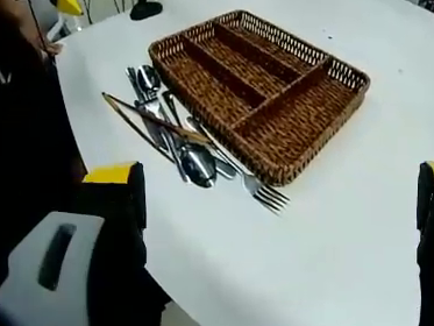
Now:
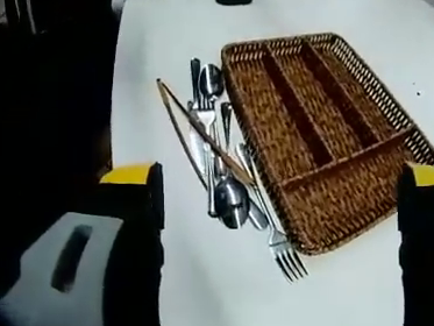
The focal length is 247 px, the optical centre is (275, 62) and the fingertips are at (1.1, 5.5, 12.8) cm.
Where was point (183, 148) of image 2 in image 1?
[143, 138]
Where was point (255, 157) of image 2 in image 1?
[203, 122]
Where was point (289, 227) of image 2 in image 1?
[254, 166]
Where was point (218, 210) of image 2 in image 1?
[190, 176]
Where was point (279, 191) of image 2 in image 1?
[233, 137]
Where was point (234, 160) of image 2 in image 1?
[188, 129]
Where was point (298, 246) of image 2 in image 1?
[269, 179]
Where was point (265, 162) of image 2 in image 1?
[213, 119]
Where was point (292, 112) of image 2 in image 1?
[222, 79]
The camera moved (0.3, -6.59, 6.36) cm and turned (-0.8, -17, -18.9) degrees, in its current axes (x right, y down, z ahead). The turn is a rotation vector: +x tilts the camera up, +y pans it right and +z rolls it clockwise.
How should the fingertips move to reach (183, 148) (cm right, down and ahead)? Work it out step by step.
Same point in image 1: (143, 138)
Lens distortion: too large to triangulate
Depth by eye ≈ 31.5 cm
Right of the camera ≈ -13.1 cm
Down from the camera ≈ 12.1 cm
From the fingertips = (right, down, depth) - fingertips = (-13.1, 12.1, 31.5) - (1.1, 5.5, 12.8) = (-14.2, 6.6, 18.7) cm
Between the fingers? no
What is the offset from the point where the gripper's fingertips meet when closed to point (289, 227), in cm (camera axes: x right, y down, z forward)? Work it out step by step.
Same point in image 1: (254, 166)
Lens distortion: too large to triangulate
Depth by eye ≈ 24.5 cm
Right of the camera ≈ 1.6 cm
Down from the camera ≈ 19.6 cm
From the fingertips = (right, down, depth) - fingertips = (1.6, 19.6, 24.5) - (1.1, 5.5, 12.8) = (0.5, 14.1, 11.7) cm
Between the fingers? no
